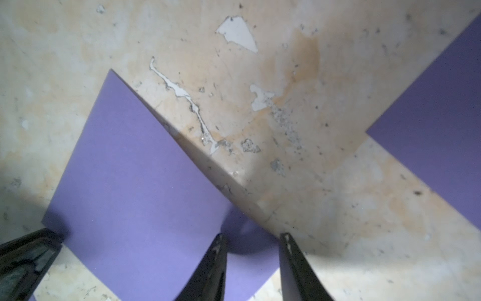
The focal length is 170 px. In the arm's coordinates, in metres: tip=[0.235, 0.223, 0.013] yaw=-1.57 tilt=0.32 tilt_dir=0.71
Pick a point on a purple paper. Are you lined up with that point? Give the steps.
Purple paper: pixel (141, 213)
Going straight down, the gripper lands at: (250, 235)
Error right in the picture ≈ -0.077 m
Error up in the picture ≈ 0.003 m
Picture right, in the arm's axes = (cos(yaw), sin(yaw)) = (cos(-1.57), sin(-1.57)) = (0.001, -1.000)
Picture up, in the arm's axes = (-sin(yaw), cos(yaw)) = (1.000, 0.001)
Move = error right × picture right + error up × picture up = -0.077 × (0.001, -1.000) + 0.003 × (1.000, 0.001) = (0.003, 0.077) m
Target = tip + move = (0.235, 0.223) + (0.003, 0.077) = (0.238, 0.300) m
Length of the move = √(0.003² + 0.077²) = 0.077 m
Lined up (within 0.02 m)? 0.077 ≥ 0.02, so no
